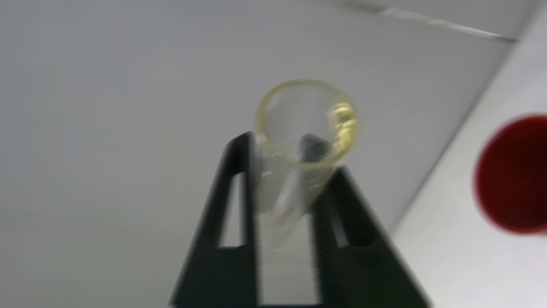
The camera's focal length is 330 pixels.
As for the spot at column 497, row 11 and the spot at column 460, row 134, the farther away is the spot at column 460, row 134.
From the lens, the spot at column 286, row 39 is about 37.5 cm away.
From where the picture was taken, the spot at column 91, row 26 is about 36.0 cm away.
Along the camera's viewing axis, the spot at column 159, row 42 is 37.5 cm out.
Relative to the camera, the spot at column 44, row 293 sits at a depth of 63.5 cm.
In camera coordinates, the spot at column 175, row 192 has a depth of 49.9 cm.
